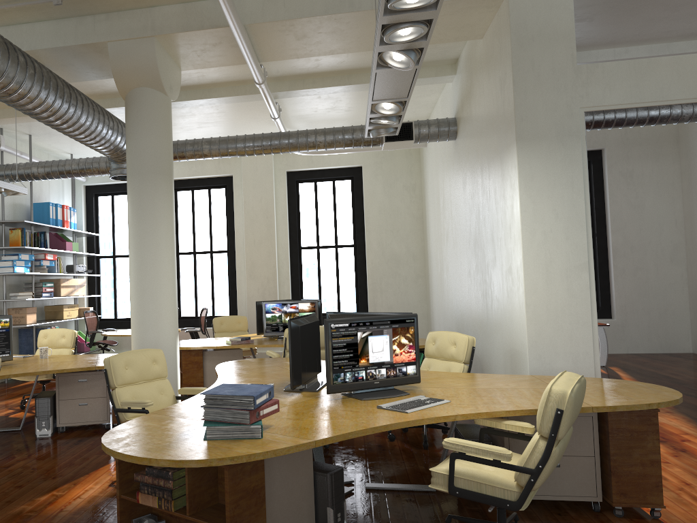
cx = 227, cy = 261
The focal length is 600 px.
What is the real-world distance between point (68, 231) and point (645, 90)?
9861 millimetres

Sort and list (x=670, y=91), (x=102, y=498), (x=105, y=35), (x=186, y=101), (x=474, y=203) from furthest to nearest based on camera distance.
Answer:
1. (x=186, y=101)
2. (x=474, y=203)
3. (x=105, y=35)
4. (x=670, y=91)
5. (x=102, y=498)

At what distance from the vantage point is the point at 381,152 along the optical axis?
1248 cm

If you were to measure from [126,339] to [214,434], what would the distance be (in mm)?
10535

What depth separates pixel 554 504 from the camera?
4.06 meters

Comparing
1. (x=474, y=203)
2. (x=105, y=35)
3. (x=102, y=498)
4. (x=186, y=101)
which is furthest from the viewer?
(x=186, y=101)

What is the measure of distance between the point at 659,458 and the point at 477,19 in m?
4.35

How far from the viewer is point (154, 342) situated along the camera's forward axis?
6404 mm

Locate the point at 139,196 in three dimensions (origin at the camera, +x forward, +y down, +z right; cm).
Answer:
(648, -70, -95)

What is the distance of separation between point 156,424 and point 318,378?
1927mm

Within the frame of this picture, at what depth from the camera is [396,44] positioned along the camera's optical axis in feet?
11.3

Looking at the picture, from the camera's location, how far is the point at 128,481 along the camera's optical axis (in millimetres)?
3479

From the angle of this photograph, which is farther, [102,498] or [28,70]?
[28,70]

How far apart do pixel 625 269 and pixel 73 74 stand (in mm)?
10637

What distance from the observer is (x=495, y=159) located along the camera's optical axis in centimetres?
627

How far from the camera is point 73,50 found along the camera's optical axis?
6.53 meters

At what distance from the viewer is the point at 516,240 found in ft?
18.4

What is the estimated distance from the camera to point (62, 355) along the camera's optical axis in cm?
755

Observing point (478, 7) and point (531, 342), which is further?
point (478, 7)

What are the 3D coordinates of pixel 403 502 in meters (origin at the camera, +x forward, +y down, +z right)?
(4.18, 1.67, 1.21)

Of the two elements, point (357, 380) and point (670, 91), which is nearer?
point (357, 380)

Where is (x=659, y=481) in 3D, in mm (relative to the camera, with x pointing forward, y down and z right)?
(3733, 1358, 2668)

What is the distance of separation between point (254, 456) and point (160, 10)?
4.90 meters
